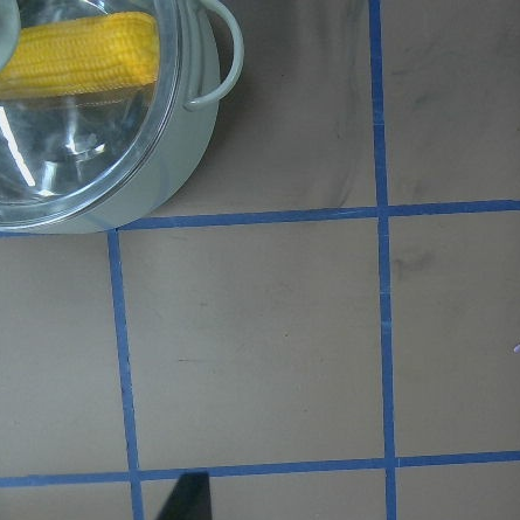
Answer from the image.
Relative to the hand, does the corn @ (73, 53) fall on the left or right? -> left
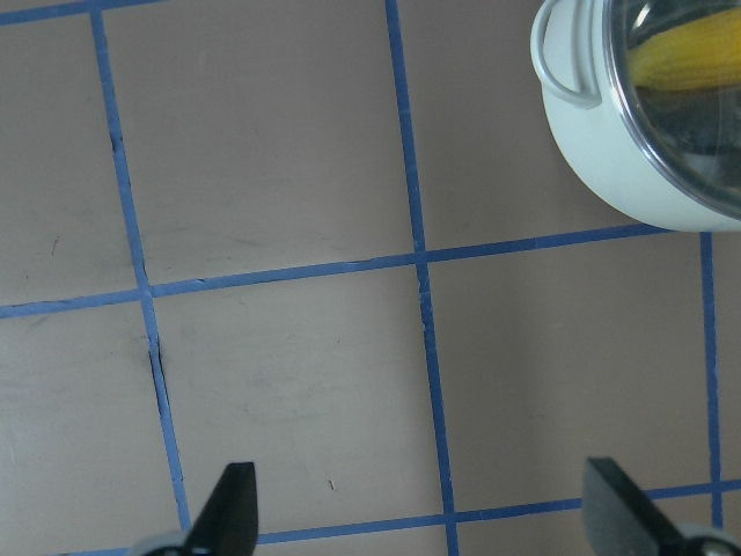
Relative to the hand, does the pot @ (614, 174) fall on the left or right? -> right
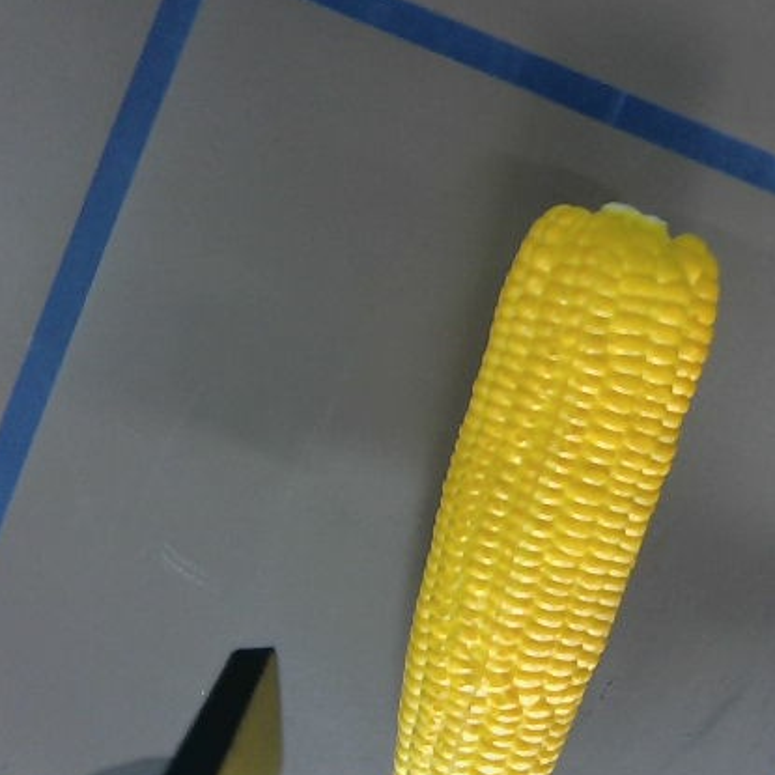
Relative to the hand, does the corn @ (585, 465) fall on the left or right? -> right
